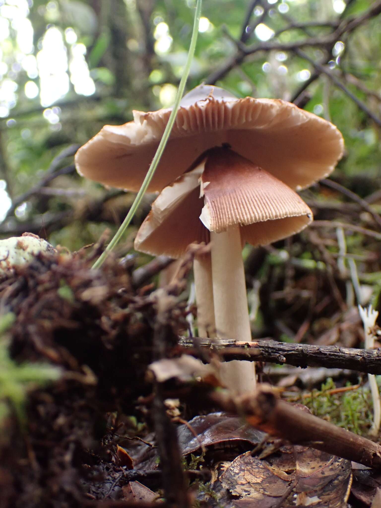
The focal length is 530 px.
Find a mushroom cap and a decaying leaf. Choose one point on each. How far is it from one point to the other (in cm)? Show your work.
Mushroom cap: pixel (207, 129), depth ≈ 16.9 cm
Decaying leaf: pixel (217, 432), depth ≈ 14.7 cm
Gap in the image plane ≈ 8.9 cm
Depth gap = 16.9 − 14.7 = 2.2 cm
Total distance = √(gap in the image plane² + depth gap²) = √(8.9² + 2.2²) = 9.2 cm
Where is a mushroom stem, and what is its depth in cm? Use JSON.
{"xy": [231, 303], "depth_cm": 16.8}
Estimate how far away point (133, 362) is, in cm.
11.3
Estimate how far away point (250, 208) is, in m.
0.150
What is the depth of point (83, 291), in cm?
10.9
